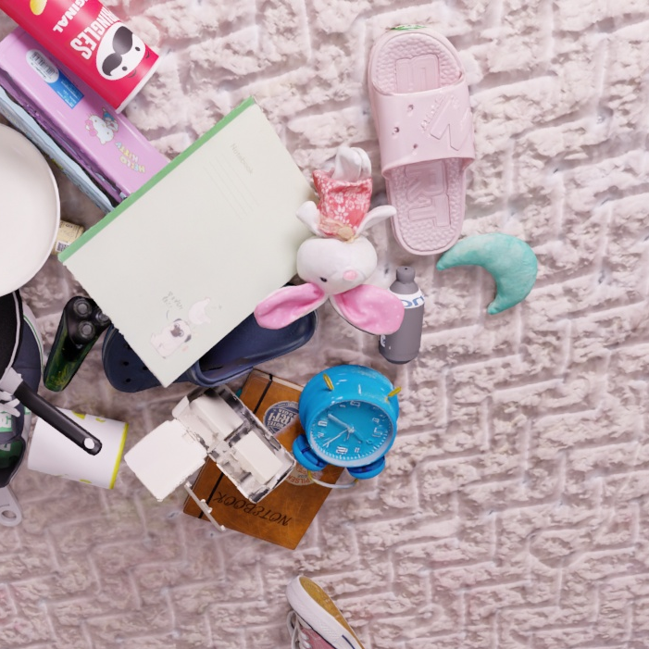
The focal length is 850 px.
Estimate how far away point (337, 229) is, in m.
0.822
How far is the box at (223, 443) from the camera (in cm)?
93.4
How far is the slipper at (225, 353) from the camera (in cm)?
94.1
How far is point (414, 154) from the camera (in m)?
0.806
